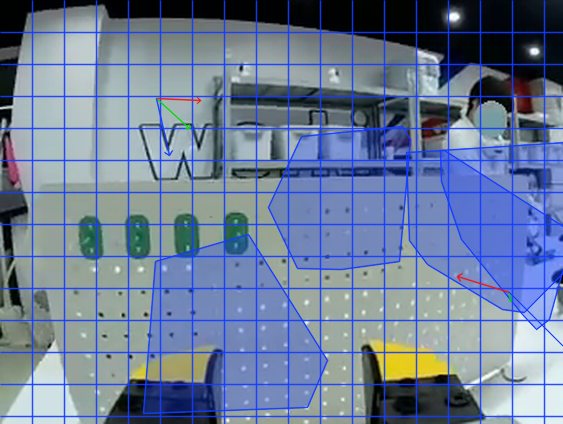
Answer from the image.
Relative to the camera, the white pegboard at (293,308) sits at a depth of 0.39 meters.
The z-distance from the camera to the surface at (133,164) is 2.56 meters.
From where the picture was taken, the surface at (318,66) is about 2.98 meters away.
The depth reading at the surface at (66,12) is 2.02 meters.
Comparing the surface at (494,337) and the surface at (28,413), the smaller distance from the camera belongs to the surface at (28,413).
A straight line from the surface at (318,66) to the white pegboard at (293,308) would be 2.98 meters long.
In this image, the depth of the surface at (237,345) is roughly 0.38 meters.
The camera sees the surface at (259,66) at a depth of 2.82 meters.
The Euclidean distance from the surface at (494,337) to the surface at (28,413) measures 0.81 meters.
